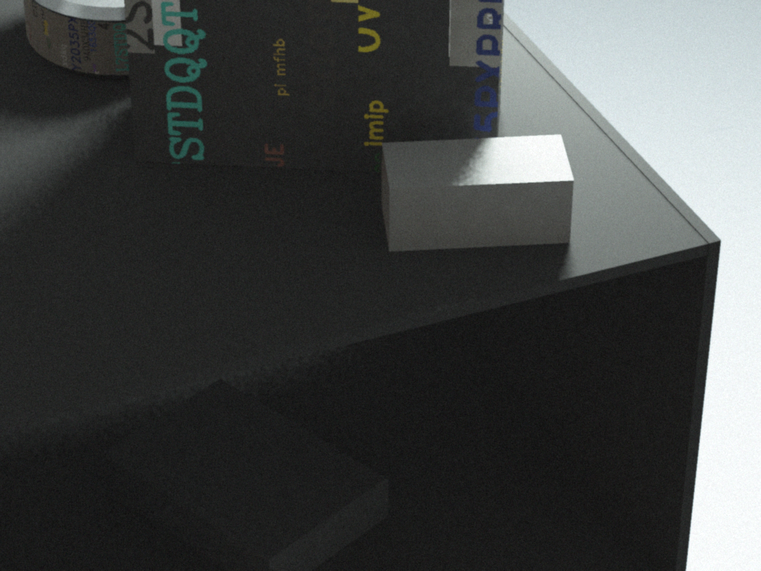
the block at (476,192) depth (from camera) (centimeters): 87.3
measured distance pixel (79,445) to the block at (476,192) (centimeters): 28.6
pixel (36,485) distance to camera (centimeters): 105.0
range to pixel (481,143) (centimeters): 89.5
Euclidean distance pixel (330,377) to pixel (397,400) (centimeters): 3.7
pixel (724,439) depth (from camera) (centimeters): 165.3
pixel (102,514) camera depth (centimeters): 103.4
